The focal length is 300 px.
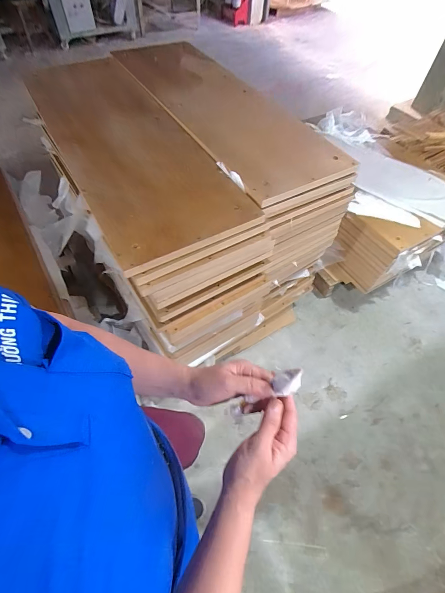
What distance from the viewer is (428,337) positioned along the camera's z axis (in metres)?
1.619

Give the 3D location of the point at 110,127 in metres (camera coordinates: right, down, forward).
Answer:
(-0.376, -0.568, 1.004)

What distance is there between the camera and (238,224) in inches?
30.49

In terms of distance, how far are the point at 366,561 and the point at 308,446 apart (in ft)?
1.311

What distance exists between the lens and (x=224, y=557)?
294 millimetres

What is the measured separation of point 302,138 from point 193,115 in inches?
16.51

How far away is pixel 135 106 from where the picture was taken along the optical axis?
3.413ft

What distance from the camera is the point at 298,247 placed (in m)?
1.148

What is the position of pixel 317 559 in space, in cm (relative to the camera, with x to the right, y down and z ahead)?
(33.9, 93.8, 106.8)

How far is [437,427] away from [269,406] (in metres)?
1.444

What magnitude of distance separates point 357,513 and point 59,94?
6.141 ft

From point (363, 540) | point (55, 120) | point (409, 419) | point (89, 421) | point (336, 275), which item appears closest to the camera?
point (89, 421)

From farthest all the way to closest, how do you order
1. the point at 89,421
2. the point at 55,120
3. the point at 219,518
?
the point at 55,120 > the point at 219,518 > the point at 89,421

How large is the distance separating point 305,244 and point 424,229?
2.369 feet

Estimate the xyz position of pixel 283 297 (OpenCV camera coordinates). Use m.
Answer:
(0.301, 0.006, 1.476)

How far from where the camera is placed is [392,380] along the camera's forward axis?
1484 millimetres

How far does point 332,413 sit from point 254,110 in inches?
50.70

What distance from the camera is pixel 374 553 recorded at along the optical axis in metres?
1.079

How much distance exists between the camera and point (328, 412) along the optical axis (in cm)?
136.2

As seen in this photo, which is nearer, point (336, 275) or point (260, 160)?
point (260, 160)

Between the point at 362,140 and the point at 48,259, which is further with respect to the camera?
the point at 362,140

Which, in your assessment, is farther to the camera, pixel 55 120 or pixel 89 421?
pixel 55 120

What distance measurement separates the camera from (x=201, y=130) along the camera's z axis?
43.24 inches
